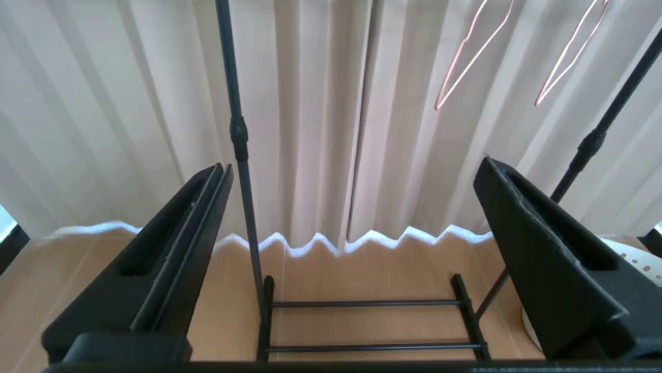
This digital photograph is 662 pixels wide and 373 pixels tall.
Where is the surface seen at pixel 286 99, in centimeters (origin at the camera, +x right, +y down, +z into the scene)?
(-12.9, -25.3, 104.5)

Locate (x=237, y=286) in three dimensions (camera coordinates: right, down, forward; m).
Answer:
(-0.355, 0.403, 1.331)

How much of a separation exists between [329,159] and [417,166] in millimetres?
323

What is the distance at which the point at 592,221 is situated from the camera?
1.51 metres

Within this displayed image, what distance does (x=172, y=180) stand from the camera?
1280mm

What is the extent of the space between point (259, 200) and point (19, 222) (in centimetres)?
103.5

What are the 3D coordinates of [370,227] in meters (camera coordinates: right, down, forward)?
(0.184, 0.191, 1.485)

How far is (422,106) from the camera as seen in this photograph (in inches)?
41.83

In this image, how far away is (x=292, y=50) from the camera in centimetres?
93.8

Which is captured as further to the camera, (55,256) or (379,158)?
(55,256)

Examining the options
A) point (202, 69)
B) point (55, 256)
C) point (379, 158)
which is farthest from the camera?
point (55, 256)

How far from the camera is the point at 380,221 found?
1.46 m

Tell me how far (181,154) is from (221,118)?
208 millimetres

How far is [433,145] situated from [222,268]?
959 mm

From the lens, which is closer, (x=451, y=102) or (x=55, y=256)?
(x=451, y=102)

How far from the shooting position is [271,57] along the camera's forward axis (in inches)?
38.14

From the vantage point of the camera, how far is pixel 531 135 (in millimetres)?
1183

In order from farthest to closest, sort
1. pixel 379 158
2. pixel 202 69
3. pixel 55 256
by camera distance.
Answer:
1. pixel 55 256
2. pixel 379 158
3. pixel 202 69

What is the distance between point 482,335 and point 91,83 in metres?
1.52

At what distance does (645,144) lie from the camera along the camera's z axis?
4.029 feet

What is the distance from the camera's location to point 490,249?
1.53 m

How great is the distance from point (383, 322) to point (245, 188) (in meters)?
0.80

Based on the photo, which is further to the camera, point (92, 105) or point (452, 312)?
point (452, 312)
